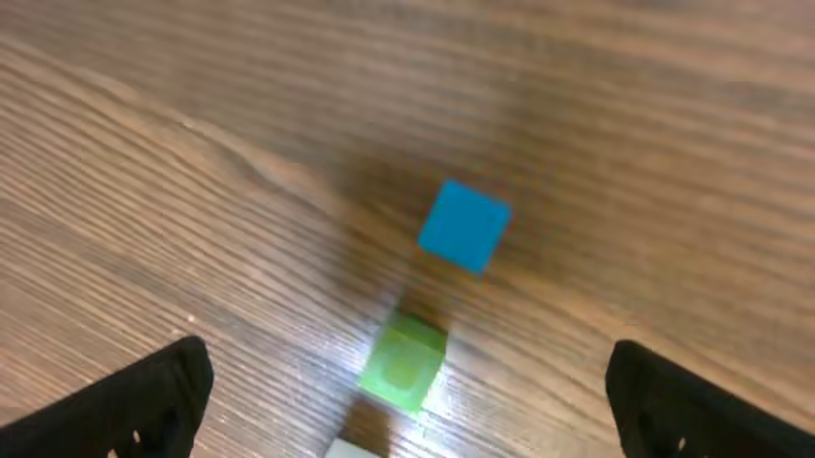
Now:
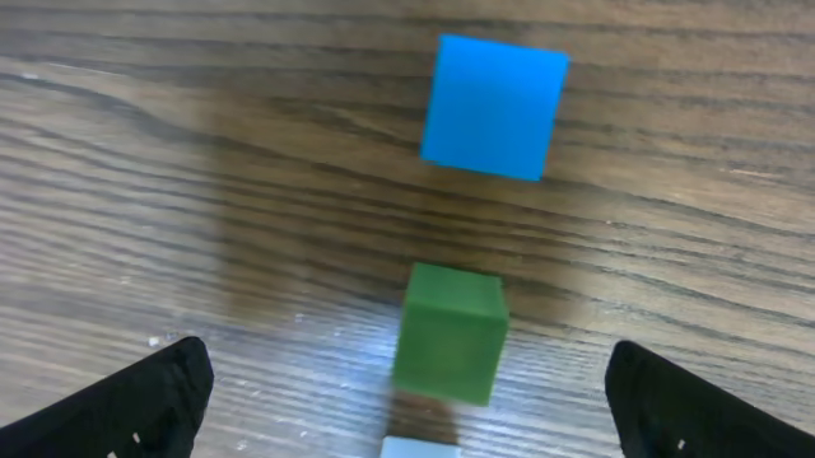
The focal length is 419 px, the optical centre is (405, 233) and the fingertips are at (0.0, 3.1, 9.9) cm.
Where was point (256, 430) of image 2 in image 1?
[239, 409]
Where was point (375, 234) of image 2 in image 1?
[374, 285]
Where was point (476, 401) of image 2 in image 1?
[411, 411]
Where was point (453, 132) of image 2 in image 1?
[439, 234]
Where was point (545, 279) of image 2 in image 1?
[479, 344]
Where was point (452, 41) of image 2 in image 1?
[450, 182]
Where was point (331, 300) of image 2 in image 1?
[329, 322]
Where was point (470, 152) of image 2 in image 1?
[445, 247]
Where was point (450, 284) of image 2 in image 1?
[414, 328]
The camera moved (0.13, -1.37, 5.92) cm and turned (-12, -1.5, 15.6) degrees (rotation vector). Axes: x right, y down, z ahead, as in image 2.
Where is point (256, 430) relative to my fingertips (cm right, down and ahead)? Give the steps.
Same point in image 1: (239, 409)
Lens distortion: small
Without the rotation = (239, 409) rotated by (12, 1.5, -15.6) degrees = (300, 346)
Shift in y = 346 - 430 = -84 px
Pixels from centre = 346 - 233 = 113 px
Depth = (focal length × move down - pixels from centre × move ahead) / shift = (419 × (-1.37) - 113 × 5.92) / (-84) = (-574.03 - 668.96) / (-84) = -1242.99 / (-84) = 14.8 cm
Right of the camera = (x - centre x) × depth / focal length = (256 - 405) × 14.8 / 419 = -5.3 cm
Down from the camera = (y - centre y) × depth / focal length = (430 - 233) × 14.8 / 419 = 7.0 cm
From the fingertips = (right, down, depth) - fingertips = (-5.3, 7.0, 14.8) - (0.0, 3.1, 9.9) = (-5.3, 3.9, 4.9) cm
Would closing now pinch that exact spot? no
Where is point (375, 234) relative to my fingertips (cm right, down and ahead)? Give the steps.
Same point in image 1: (374, 285)
Lens distortion: small
Without the rotation = (374, 285) rotated by (12, 1.5, -15.6) degrees = (388, 203)
Shift in y = 203 - 234 = -31 px
Pixels from centre = 203 - 233 = -30 px
Depth = (focal length × move down - pixels from centre × move ahead) / shift = (419 × (-1.37) - (-30) × 5.92) / (-31) = (-574.03 - (-177.6)) / (-31) = -396.43 / (-31) = 12.8 cm
Right of the camera = (x - centre x) × depth / focal length = (375 - 405) × 12.8 / 419 = -0.9 cm
Down from the camera = (y - centre y) × depth / focal length = (234 - 233) × 12.8 / 419 = 0.0 cm
From the fingertips = (right, down, depth) - fingertips = (-0.9, 0.0, 12.8) - (0.0, 3.1, 9.9) = (-0.9, -3.1, 2.9) cm
Would closing now pinch that exact spot? no
